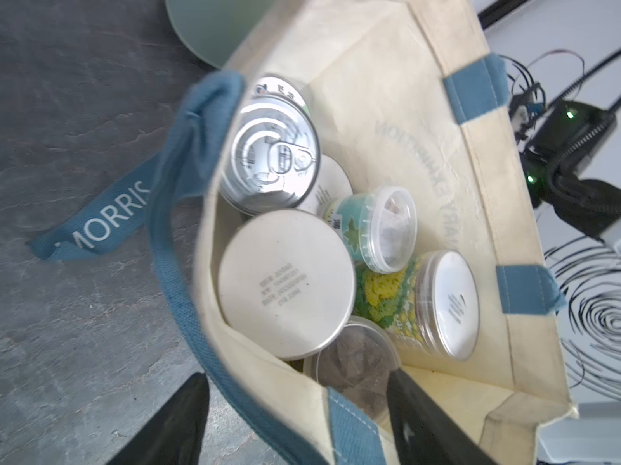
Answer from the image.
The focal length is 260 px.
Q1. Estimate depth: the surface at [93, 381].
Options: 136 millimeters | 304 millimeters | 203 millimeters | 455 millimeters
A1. 203 millimeters

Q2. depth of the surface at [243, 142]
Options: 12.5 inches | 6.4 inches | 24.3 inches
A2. 6.4 inches

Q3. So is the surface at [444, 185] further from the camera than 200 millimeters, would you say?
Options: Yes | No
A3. Yes

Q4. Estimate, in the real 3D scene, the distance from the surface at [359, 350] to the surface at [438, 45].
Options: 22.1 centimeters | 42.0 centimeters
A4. 22.1 centimeters

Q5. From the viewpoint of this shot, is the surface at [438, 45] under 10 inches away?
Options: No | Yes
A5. Yes

